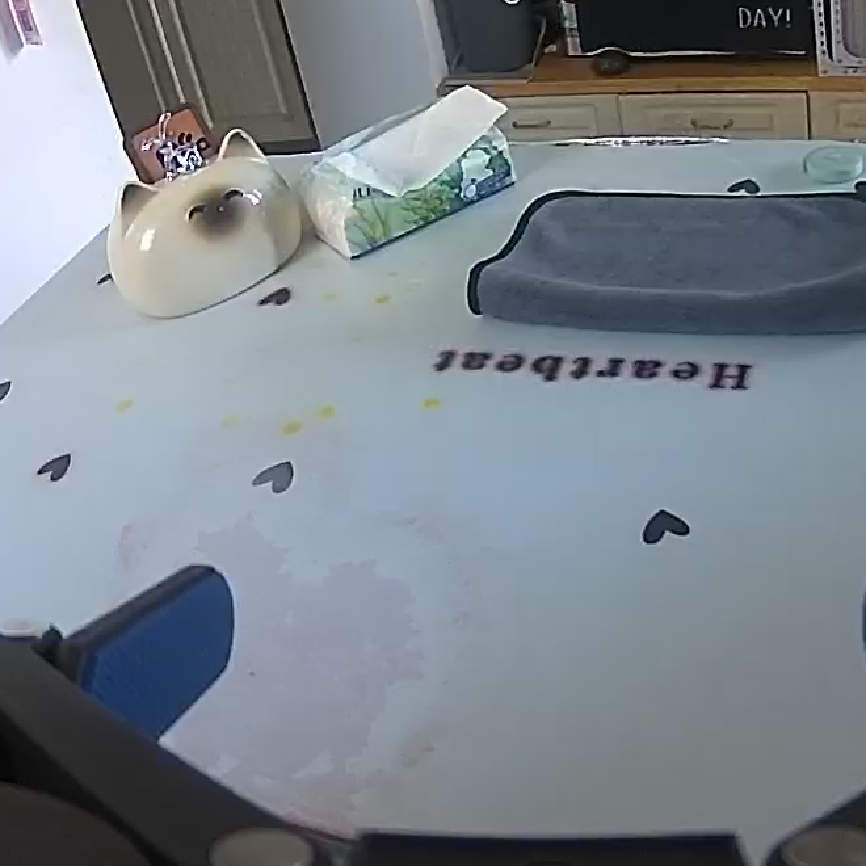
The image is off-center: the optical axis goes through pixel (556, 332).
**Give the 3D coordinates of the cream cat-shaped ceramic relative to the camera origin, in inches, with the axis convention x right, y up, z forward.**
(-11.4, 3.1, 30.2)

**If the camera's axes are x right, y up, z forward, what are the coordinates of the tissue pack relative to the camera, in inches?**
(-5.1, 5.2, 32.1)

